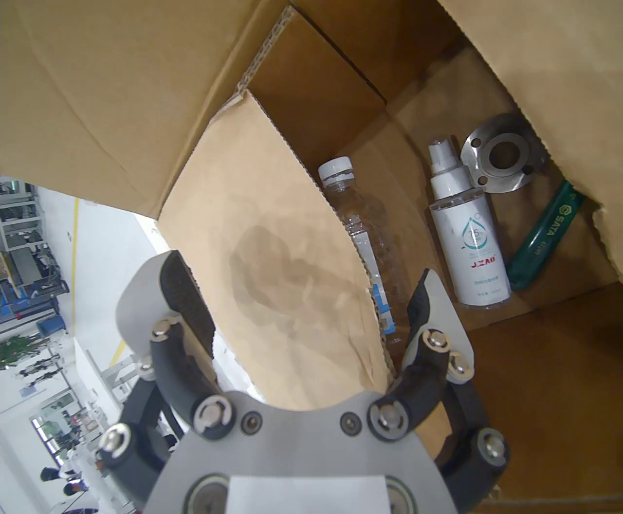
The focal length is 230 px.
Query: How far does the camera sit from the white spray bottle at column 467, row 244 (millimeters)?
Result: 174 mm
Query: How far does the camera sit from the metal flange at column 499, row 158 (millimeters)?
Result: 174 mm
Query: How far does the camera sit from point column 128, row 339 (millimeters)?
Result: 83 mm
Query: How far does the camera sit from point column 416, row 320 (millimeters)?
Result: 101 mm
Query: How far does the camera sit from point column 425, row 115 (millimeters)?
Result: 196 mm
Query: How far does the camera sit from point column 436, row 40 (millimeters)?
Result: 158 mm
